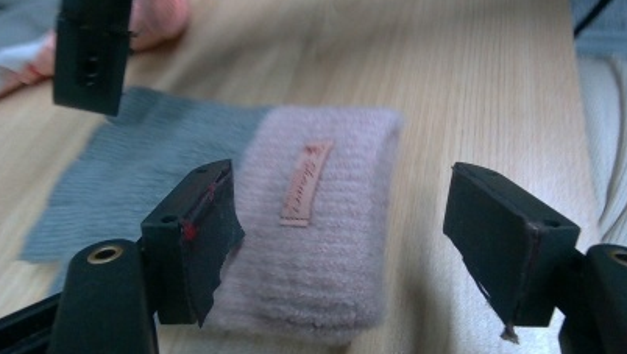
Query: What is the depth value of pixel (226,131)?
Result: It's about 0.16 meters away.
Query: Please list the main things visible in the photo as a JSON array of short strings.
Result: ["dark gripper jaws", "pale fuzzy fabric item", "small label", "blue-grey cloth", "light wood-look surface"]
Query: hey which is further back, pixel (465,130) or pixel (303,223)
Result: Pixel (465,130) is deeper.
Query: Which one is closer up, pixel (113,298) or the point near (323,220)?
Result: Pixel (113,298).
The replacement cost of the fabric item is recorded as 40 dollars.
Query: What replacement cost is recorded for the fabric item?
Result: 40 dollars
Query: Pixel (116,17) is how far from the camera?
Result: Roughly 0.12 meters.
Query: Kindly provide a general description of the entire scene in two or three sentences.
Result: A dark gripper is open around a folded, pale pinkish-grey fabric item with a small label, which rests on a light wood-look surface. A blue-grey cloth lies beside it on the left. The background is blurred, with a pinkish shape at the upper left and some pale material at the right edge.
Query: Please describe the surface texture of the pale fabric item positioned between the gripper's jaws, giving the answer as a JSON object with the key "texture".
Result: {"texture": "fuzzy and ribbed"}
